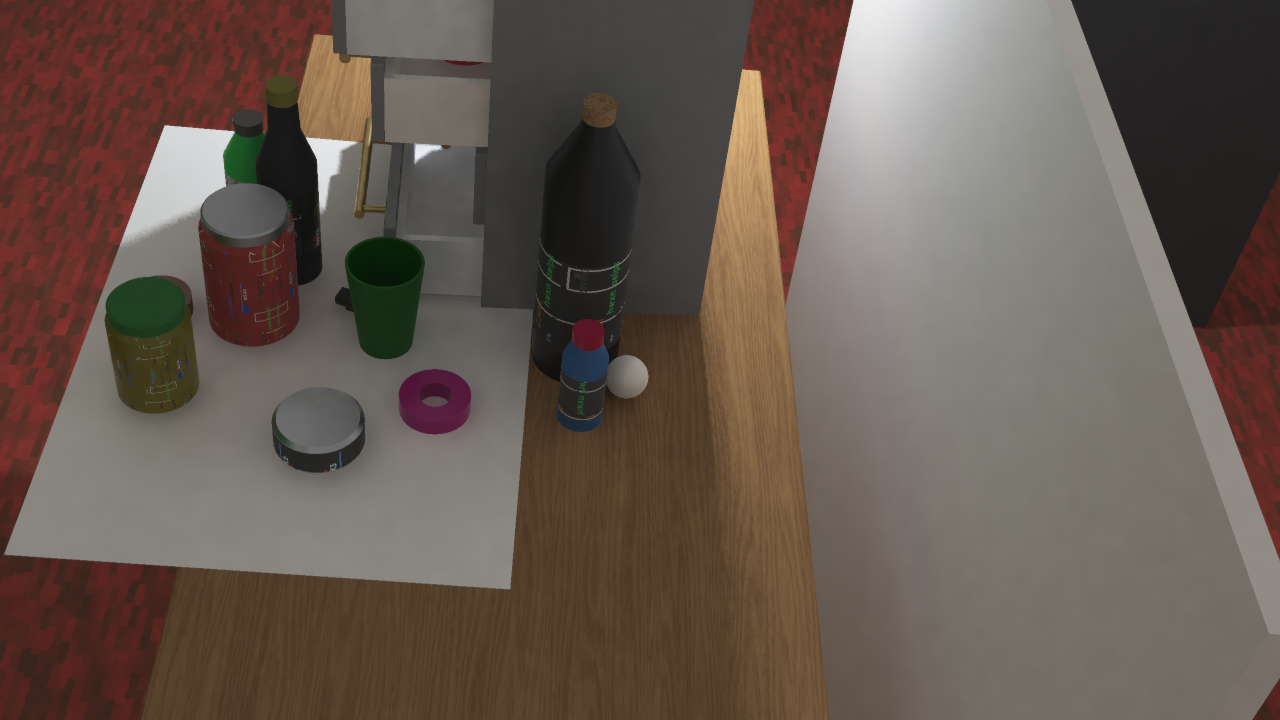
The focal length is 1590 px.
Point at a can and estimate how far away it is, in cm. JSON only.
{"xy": [318, 429], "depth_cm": 146.6}
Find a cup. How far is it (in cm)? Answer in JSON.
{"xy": [385, 306], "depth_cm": 152.8}
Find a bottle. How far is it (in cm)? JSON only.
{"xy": [585, 235], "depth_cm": 145.6}
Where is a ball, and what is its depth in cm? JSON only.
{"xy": [627, 376], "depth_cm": 155.5}
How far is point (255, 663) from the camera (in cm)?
132.2
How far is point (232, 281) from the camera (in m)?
1.515
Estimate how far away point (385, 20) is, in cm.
142.3
